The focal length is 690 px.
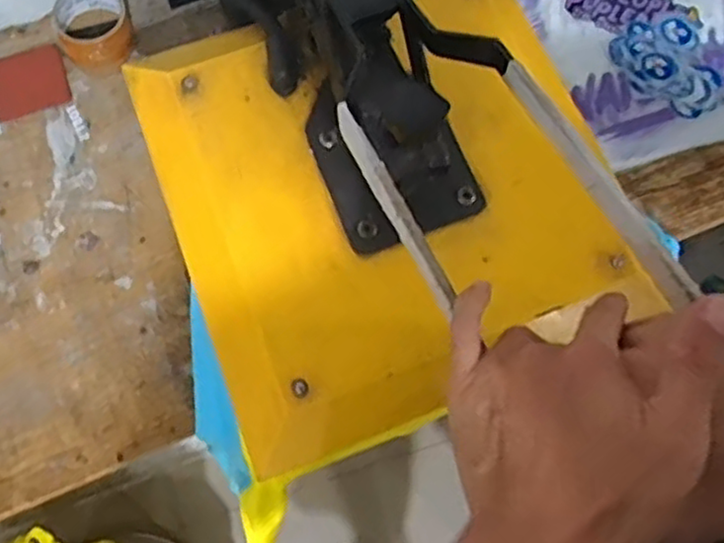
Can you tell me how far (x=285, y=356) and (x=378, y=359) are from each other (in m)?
0.072

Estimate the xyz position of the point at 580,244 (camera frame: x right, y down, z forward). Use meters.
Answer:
(0.181, -0.026, 0.604)

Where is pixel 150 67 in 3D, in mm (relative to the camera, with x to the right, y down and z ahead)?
(-193, -185, 594)

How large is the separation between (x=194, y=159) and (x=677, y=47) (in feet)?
2.137

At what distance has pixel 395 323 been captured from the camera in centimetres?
56.0

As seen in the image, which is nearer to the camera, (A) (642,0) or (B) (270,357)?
(B) (270,357)

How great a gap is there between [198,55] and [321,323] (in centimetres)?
26.6

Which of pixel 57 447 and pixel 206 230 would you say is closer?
pixel 206 230

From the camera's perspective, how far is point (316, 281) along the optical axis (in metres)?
0.564

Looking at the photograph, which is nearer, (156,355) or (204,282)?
(204,282)

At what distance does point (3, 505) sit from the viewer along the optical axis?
68.2 cm

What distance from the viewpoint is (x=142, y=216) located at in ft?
2.484

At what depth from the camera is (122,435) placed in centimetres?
70.7

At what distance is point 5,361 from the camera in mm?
710

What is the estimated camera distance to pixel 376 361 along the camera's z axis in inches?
21.87

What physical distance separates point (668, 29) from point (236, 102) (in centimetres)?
60.4

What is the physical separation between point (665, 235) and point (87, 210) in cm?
65.7

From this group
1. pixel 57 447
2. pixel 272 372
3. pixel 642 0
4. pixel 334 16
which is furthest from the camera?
pixel 642 0

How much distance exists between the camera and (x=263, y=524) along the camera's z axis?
0.641 meters

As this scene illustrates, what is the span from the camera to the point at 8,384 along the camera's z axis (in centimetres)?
70.5

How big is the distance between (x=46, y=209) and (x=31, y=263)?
2.47 inches

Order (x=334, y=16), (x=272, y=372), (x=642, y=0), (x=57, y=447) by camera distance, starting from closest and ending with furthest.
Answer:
(x=334, y=16)
(x=272, y=372)
(x=57, y=447)
(x=642, y=0)

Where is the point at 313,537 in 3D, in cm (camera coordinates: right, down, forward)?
(-10.3, 51.6, 144.7)
